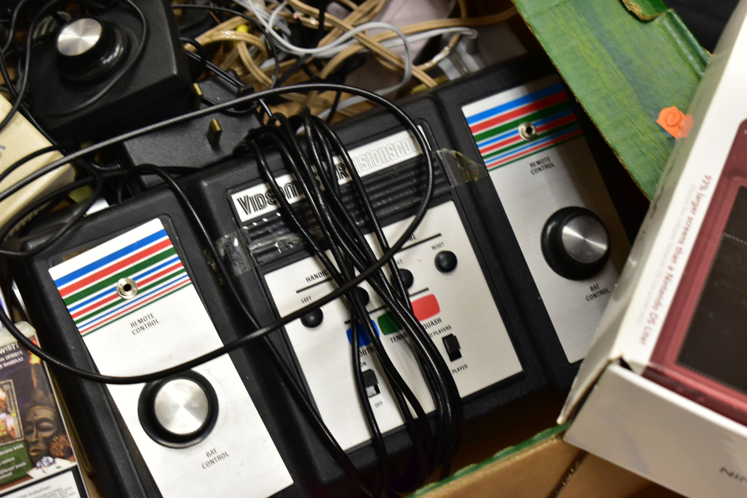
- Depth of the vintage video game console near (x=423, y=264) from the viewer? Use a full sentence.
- Measured from the camera, the vintage video game console near (x=423, y=264) is 31.6 cm away.
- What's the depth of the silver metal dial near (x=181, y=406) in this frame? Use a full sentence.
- Along the camera's viewing axis, the silver metal dial near (x=181, y=406) is 29.4 cm out.
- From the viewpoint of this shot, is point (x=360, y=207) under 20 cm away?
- no
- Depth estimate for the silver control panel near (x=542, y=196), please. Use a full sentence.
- The range from the camera to the silver control panel near (x=542, y=196) is 32.9 cm.
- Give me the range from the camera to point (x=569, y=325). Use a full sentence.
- The distance between the lens and point (x=569, y=325) is 32.3 cm.
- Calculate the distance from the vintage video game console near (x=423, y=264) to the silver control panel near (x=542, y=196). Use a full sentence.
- Going straight from the vintage video game console near (x=423, y=264) to the silver control panel near (x=542, y=196) covers 6.6 cm.
